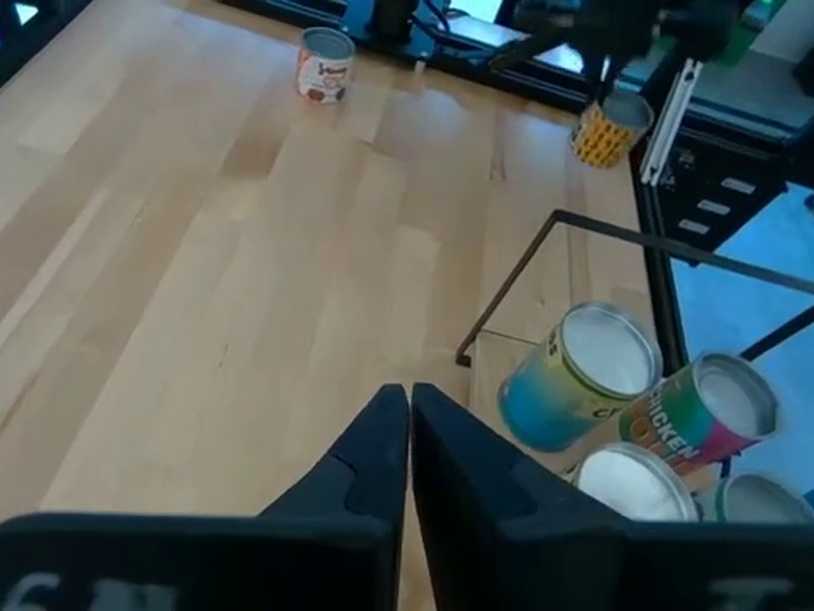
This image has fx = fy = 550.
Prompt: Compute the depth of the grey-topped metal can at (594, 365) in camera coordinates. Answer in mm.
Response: Approx. 335 millimetres.

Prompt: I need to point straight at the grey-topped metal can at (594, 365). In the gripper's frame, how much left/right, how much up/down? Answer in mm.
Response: Right 137 millimetres, down 90 millimetres.

